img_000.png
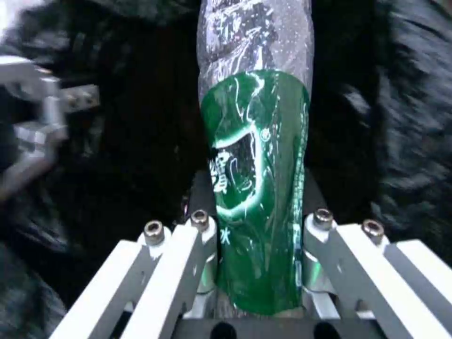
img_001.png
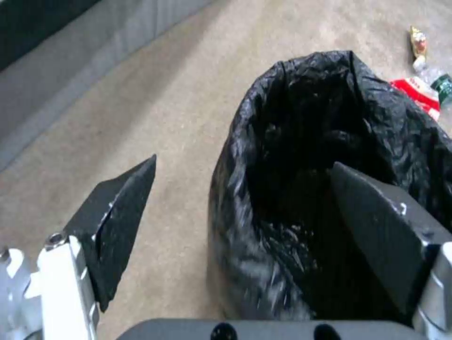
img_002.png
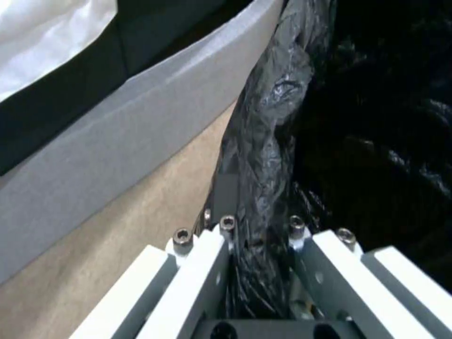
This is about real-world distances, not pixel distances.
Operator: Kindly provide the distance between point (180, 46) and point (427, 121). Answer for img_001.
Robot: Approximately 585 mm.
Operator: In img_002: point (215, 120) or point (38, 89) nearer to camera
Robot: Point (38, 89) is in front.
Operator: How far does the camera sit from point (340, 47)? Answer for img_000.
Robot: Point (340, 47) sits about 184 mm away.
